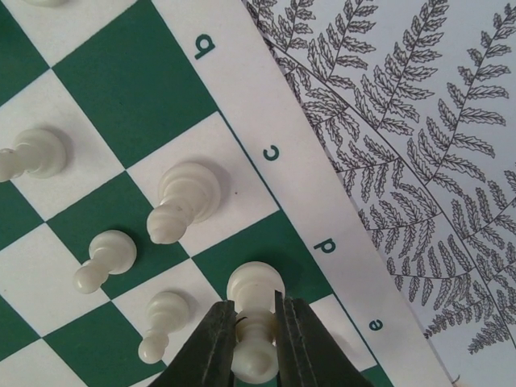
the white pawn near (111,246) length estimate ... 2.2 cm
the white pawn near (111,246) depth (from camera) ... 11.5 cm
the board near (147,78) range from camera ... 10.3 cm
